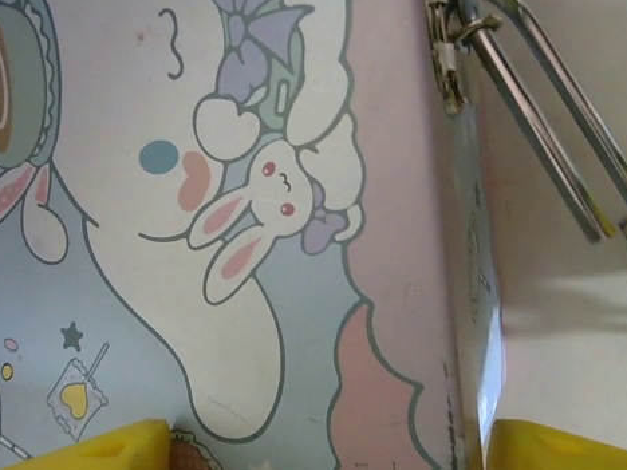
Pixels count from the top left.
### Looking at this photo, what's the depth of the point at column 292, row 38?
7.5 centimetres

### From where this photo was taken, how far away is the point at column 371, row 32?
7.0 centimetres

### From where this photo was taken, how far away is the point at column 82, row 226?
9.5 centimetres

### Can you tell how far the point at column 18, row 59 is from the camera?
9.7 centimetres

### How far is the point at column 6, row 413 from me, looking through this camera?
10.8 centimetres

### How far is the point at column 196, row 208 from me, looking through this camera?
8.4 centimetres

